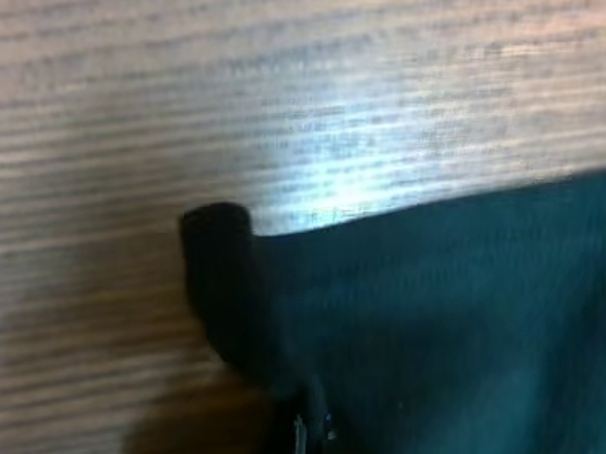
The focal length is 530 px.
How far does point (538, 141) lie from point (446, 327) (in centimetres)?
5.4

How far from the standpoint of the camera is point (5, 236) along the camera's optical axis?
0.121 metres

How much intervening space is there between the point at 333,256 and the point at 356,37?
0.055 meters

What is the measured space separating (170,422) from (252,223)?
0.169 ft

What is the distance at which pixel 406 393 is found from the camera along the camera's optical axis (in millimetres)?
129

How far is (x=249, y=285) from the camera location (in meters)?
0.126

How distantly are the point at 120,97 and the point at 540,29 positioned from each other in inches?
4.25

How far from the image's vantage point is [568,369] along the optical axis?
134 millimetres

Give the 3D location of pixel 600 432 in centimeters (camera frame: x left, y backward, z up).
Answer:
(-7.7, -13.2, -5.3)

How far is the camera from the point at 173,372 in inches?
4.92

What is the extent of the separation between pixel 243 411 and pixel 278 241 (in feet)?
0.138

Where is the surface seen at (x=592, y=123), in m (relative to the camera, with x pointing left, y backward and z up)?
(-0.077, -0.138, 0.028)

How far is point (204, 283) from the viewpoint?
0.412 ft

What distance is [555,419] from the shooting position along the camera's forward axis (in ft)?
0.436

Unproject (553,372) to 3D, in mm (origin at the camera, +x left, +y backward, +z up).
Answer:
(-65, -134, -38)

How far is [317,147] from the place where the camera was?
0.426ft

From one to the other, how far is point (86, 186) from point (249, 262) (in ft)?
0.137

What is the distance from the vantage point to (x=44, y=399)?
121mm
